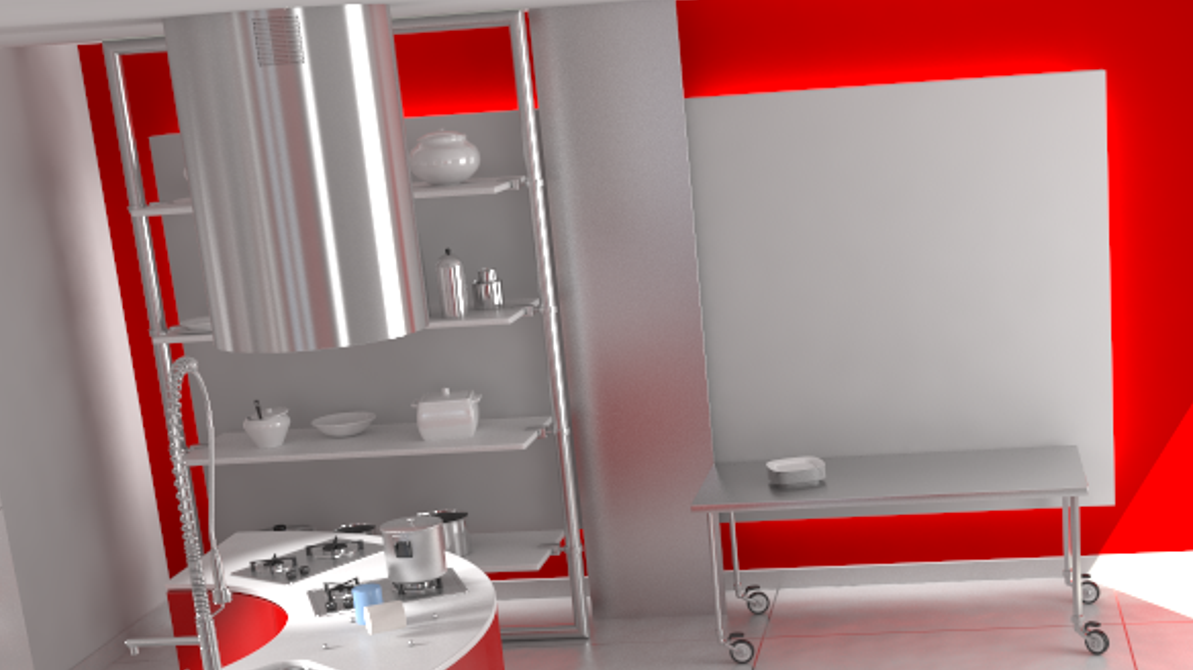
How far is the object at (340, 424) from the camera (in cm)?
770.8
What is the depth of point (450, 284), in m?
7.199
